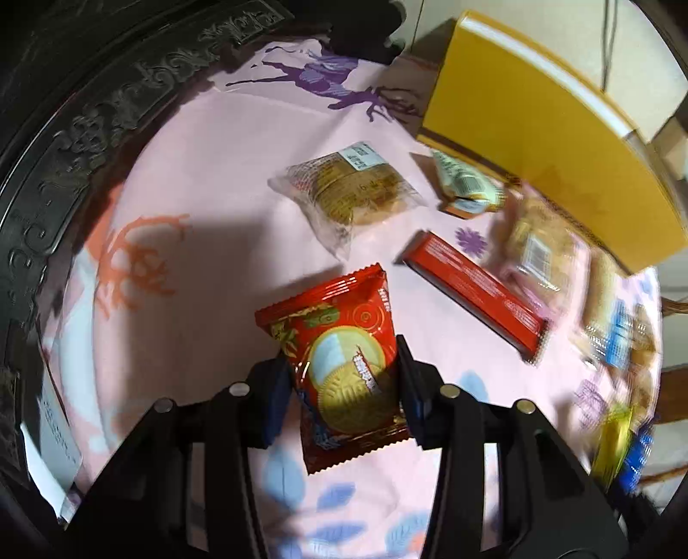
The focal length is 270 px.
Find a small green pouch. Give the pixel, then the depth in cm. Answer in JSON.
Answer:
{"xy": [465, 184], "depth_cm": 16.8}

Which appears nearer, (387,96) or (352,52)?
(387,96)

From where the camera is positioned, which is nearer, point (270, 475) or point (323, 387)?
point (323, 387)

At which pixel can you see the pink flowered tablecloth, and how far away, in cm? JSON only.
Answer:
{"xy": [206, 181], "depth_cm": 18.4}

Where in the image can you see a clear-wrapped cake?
(348, 189)

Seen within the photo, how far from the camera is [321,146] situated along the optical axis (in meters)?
0.202

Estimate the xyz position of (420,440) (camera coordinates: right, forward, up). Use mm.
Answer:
(24, 68, -52)

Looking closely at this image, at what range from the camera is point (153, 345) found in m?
0.135

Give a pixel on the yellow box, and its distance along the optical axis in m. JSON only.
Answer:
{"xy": [537, 142], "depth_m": 0.148}

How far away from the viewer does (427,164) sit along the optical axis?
20.4 centimetres

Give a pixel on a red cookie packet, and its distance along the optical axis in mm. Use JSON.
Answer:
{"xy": [331, 310], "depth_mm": 107}

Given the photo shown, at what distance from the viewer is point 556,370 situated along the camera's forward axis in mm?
149

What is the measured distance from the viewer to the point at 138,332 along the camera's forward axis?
0.133 meters

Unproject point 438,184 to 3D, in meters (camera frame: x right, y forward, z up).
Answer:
(0.077, 0.197, 0.072)

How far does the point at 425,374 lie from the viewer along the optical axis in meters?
0.088

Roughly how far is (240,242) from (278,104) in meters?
0.162

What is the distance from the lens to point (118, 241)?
141 mm

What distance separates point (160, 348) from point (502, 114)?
294mm

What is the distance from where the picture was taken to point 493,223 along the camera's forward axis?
0.189 m

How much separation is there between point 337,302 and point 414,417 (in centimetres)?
5.6

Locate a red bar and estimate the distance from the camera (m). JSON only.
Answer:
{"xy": [473, 293], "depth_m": 0.152}

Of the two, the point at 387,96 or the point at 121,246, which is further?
the point at 387,96

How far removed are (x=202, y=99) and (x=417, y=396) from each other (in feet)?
1.076
